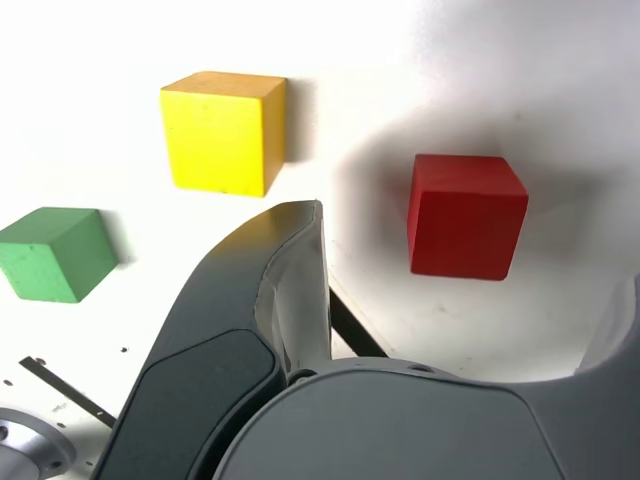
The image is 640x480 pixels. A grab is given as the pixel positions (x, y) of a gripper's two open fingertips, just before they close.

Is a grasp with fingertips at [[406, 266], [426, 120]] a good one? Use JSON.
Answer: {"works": true}

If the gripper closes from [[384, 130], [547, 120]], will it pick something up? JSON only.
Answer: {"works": false, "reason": "slips"}

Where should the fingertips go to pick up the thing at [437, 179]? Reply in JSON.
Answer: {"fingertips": [[450, 279], [462, 106]]}

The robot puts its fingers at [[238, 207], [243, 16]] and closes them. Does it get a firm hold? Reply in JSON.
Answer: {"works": true}

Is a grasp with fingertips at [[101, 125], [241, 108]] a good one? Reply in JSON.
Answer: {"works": false, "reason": "finger_hits_object"}

